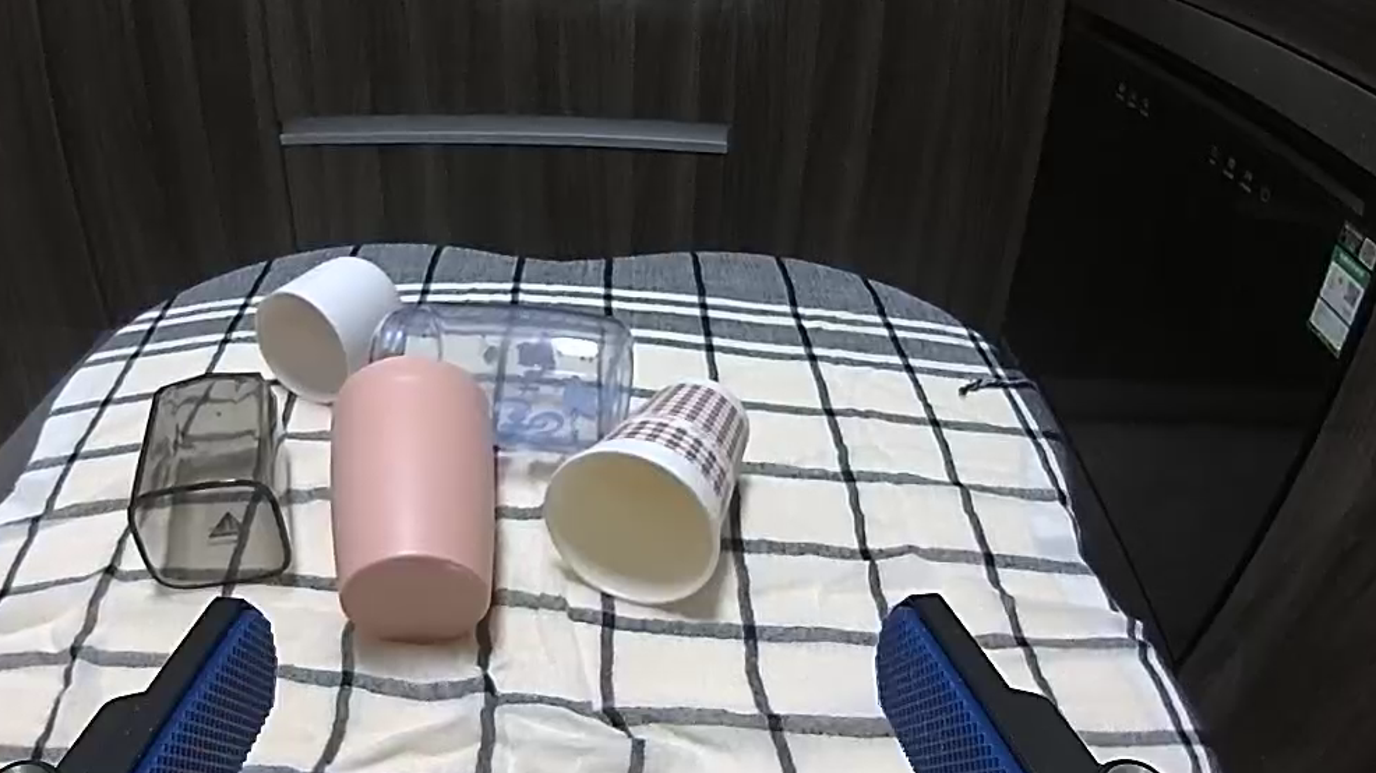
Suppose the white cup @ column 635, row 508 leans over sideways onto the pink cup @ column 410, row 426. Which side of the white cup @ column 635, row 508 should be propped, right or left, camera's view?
left
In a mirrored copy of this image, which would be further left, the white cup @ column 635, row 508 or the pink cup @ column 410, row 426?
the white cup
